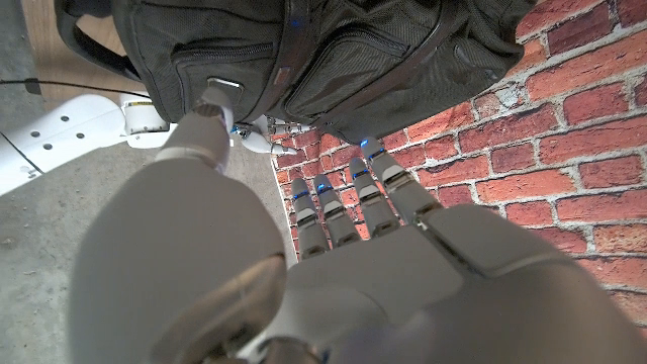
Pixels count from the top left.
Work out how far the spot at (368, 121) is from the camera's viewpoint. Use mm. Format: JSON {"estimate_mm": 415}
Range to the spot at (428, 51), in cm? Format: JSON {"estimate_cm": 23.3}
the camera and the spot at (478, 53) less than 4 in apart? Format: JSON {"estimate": false}
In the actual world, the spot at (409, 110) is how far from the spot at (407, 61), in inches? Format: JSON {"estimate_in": 5.3}
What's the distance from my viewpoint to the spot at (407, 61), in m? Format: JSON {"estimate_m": 0.246}
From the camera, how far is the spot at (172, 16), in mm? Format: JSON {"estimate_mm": 140}
